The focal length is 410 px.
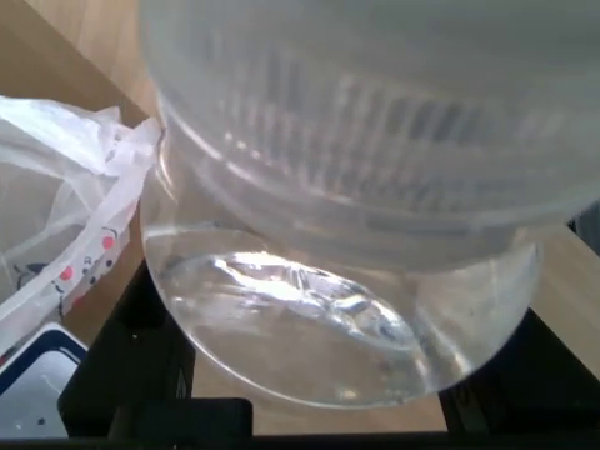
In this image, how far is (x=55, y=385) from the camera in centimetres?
29.4

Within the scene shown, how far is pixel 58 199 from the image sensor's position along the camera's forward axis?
362 mm

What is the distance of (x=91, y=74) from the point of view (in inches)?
14.93

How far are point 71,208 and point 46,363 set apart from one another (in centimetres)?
14.3

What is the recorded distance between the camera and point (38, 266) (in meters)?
0.343

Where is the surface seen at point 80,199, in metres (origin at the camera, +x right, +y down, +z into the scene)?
(-0.207, -0.024, 0.368)

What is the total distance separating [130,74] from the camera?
14.50 inches

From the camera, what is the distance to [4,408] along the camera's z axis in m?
0.273

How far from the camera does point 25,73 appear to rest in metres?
0.398

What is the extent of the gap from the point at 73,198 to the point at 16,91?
13.2 centimetres

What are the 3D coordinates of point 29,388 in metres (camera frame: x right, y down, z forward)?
(-0.202, 0.122, 0.286)

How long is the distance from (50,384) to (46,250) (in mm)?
120

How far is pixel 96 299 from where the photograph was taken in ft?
1.143

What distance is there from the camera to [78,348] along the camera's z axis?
1.037 feet

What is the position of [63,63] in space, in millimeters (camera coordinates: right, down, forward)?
(-235, -161, 383)
